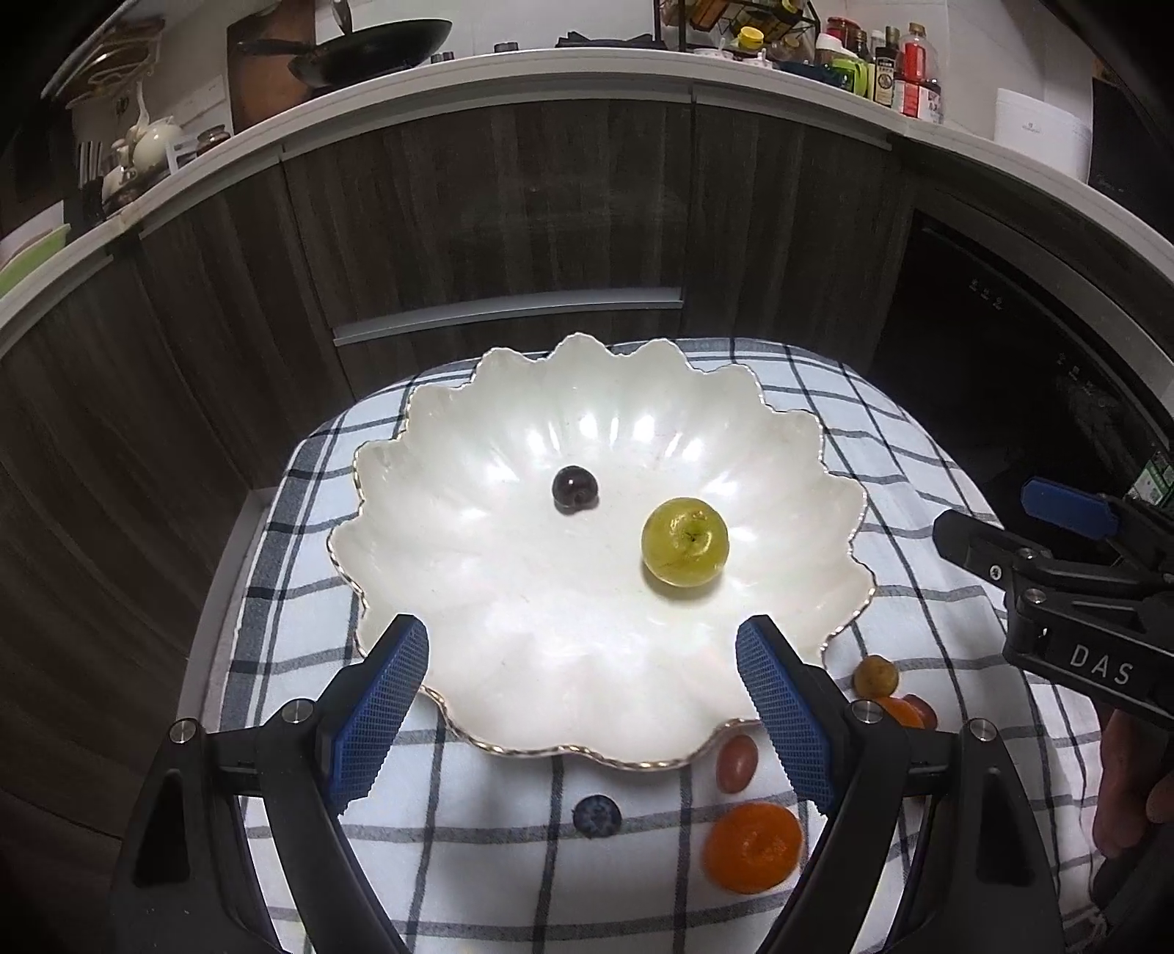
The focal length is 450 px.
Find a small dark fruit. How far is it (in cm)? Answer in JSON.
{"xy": [575, 486], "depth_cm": 28.0}
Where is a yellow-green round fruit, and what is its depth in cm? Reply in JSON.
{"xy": [685, 541], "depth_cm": 23.0}
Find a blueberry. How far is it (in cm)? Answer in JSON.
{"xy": [597, 815], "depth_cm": 16.6}
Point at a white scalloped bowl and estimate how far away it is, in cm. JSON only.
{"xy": [505, 588], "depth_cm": 25.6}
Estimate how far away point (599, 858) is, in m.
0.160
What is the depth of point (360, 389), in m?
0.739
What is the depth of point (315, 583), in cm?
26.0
